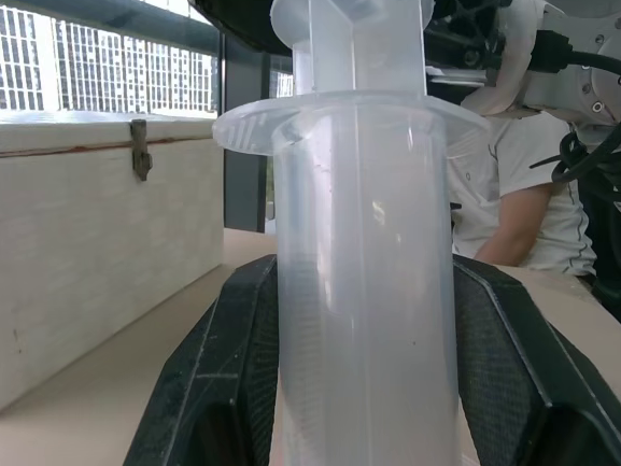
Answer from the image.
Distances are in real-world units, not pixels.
distance pixel (411,286) and pixel (564,146)
I get 23.9 centimetres.
Please identify which of pixel (299,413) and pixel (564,146) is nearest the camera.
Pixel (299,413).
Depth estimate for pixel (10,312), please.
Its depth is about 25.4 centimetres.
nearer the camera? pixel (507,98) or pixel (518,196)
Pixel (507,98) sits closer.
From the camera, how far is pixel (411,286)?
Estimated at 7.9 centimetres.
Please report the distance between the lens and pixel (342,455).
Maybe 8.0 centimetres.
